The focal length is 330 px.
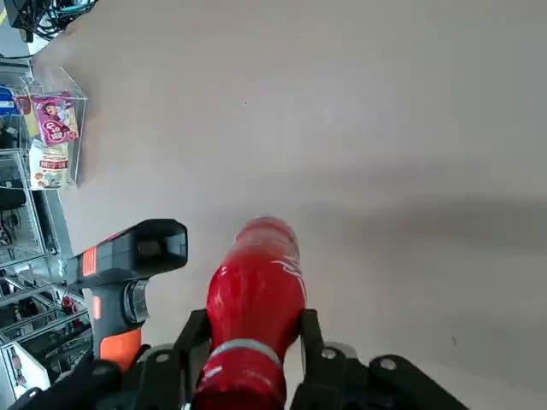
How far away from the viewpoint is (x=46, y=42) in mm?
961

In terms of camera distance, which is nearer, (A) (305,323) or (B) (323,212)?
(A) (305,323)

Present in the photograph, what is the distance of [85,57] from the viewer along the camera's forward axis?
2.755ft

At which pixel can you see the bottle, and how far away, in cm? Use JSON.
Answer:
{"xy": [257, 286], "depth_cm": 14.6}

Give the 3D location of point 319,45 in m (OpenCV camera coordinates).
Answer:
(0.061, -0.220, 0.449)

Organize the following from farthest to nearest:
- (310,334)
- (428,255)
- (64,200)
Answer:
1. (64,200)
2. (428,255)
3. (310,334)

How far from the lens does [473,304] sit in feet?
1.32

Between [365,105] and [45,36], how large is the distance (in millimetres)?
976

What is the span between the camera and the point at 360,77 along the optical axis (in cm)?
42.5

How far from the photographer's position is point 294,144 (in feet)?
1.66

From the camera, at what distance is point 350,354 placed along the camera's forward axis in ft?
0.35

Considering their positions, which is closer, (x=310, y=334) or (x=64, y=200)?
(x=310, y=334)

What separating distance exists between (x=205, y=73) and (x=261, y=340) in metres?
0.56

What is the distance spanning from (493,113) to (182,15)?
52.9 cm

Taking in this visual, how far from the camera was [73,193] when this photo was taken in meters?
1.08

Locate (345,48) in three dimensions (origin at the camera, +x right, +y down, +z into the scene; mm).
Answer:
(92, -206, 428)

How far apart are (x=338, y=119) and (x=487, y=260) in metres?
0.25

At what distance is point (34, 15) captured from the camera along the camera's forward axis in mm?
895
